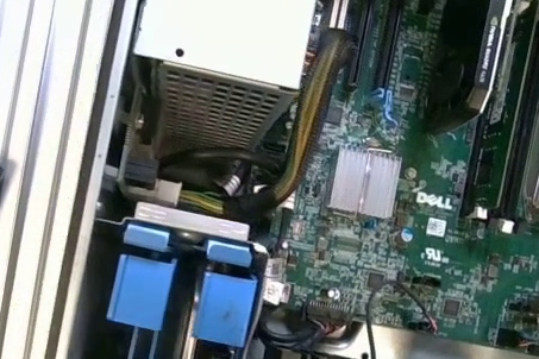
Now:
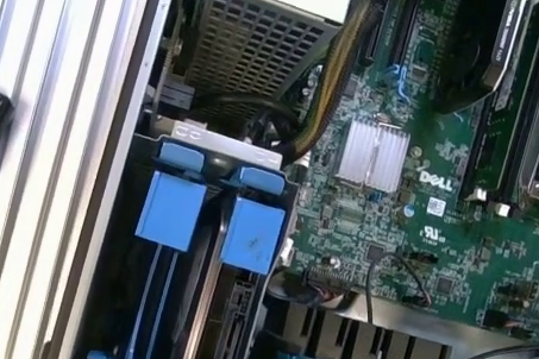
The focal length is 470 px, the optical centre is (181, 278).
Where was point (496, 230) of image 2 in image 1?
[502, 245]
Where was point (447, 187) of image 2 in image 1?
[447, 205]
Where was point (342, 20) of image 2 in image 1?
[297, 84]
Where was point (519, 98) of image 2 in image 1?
[513, 110]
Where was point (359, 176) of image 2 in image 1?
[352, 204]
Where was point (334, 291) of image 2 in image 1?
[336, 324]
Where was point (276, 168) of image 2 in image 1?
[243, 238]
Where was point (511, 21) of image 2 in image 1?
[492, 41]
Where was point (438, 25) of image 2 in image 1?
[423, 40]
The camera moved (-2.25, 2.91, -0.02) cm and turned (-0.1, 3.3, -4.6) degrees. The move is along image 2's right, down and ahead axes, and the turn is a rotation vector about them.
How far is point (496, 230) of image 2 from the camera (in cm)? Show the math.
Same point in image 1: (502, 245)
Lens distortion: small
With the camera's turn undone = (502, 245) rotated by (0.1, -3.3, 4.6) degrees = (465, 269)
Parallax in y = 269 − 230 = 39 px
Pixels from centre = 269 − 278 = -9 px
Depth = (focal length × move down − pixels from centre × move ahead) ÷ parallax = (470 × 2.91 − (-9) × (-0.02)) ÷ 39 = (1367.7 − 0.18) ÷ 39 = 1367.52 ÷ 39 = 35.1 cm
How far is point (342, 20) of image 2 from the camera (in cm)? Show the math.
Same point in image 1: (297, 84)
Lens distortion: small
With the camera's turn undone = (297, 84) rotated by (0.1, -3.3, 4.6) degrees = (284, 94)
Parallax in y = 94 − 20 = 74 px
Pixels from centre = 94 − 278 = -184 px
Depth = (focal length × move down − pixels from centre × move ahead) ÷ parallax = (470 × 2.91 − (-184) × (-0.02)) ÷ 74 = (1367.7 − 3.68) ÷ 74 = 1364.02 ÷ 74 = 18.4 cm
